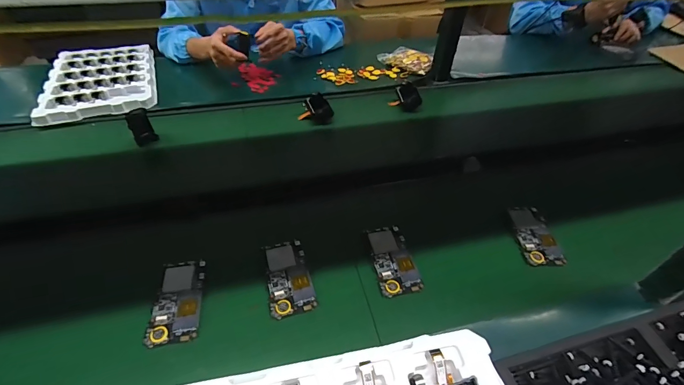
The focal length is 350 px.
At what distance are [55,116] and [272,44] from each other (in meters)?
0.522

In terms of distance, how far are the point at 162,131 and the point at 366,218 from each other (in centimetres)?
51.3

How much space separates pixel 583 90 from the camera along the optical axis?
1.127 m

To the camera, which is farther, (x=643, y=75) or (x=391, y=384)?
(x=643, y=75)

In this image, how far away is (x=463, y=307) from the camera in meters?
0.492

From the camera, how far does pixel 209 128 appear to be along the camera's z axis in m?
0.799

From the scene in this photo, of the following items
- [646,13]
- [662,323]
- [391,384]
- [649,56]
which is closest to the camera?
[391,384]

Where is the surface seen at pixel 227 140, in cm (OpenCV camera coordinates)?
(-25.5, -11.5, 77.4)

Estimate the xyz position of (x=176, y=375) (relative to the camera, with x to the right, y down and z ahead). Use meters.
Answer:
(-0.202, 0.222, 0.423)

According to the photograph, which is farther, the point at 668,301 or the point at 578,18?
the point at 578,18

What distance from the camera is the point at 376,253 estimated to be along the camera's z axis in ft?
1.836

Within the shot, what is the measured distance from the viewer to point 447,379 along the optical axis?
36.2 centimetres

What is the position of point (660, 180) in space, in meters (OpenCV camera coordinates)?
(0.700, -0.025, 0.765)

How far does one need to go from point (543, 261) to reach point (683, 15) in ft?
5.139

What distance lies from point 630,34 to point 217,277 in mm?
1604

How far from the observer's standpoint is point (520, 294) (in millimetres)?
520

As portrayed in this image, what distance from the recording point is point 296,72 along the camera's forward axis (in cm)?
100.4

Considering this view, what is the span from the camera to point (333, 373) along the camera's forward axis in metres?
0.353

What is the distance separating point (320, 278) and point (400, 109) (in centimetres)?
52.1

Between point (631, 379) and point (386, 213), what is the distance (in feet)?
1.233

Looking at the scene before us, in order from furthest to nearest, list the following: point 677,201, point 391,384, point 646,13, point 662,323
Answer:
point 646,13
point 677,201
point 662,323
point 391,384

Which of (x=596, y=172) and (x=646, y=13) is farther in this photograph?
(x=646, y=13)

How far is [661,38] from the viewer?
1401 mm
